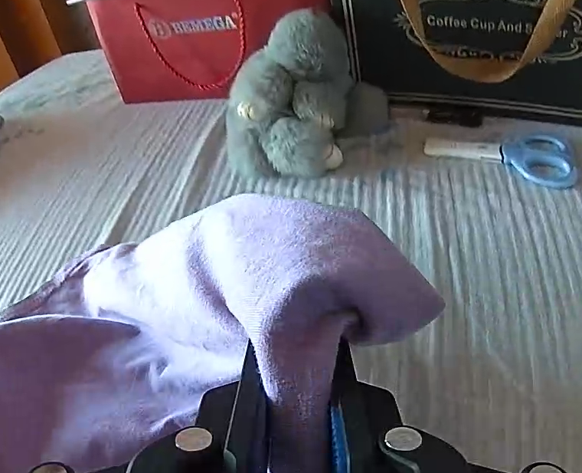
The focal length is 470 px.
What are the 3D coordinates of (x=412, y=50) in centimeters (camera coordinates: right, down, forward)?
(10.3, -15.7, 36.6)

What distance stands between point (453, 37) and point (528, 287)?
20.7 cm

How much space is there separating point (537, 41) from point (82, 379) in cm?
36.7

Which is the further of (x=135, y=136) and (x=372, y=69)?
(x=135, y=136)

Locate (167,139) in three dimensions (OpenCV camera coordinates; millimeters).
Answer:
(-124, -96, 452)

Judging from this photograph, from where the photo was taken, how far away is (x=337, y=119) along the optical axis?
364 mm

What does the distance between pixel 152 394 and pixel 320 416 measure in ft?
0.34

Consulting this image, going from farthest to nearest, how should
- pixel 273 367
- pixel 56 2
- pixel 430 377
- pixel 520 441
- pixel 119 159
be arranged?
pixel 56 2, pixel 119 159, pixel 430 377, pixel 520 441, pixel 273 367

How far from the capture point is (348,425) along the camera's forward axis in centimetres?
7.9

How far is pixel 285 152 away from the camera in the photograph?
352mm

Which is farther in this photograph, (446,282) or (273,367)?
(446,282)

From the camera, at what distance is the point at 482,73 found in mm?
343

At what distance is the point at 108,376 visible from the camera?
0.18 m

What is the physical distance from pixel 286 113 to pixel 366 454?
315mm

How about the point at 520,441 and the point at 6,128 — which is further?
the point at 6,128

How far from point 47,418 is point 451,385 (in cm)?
20.0

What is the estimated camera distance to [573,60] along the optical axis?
12.45 inches

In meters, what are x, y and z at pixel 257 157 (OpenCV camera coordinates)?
(-0.027, -0.063, 0.371)

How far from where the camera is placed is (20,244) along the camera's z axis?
0.39 metres

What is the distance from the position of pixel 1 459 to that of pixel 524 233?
0.33m

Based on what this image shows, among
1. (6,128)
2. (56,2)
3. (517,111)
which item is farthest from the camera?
(56,2)

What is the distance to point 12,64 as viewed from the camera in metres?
0.82

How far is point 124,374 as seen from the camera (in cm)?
18.2
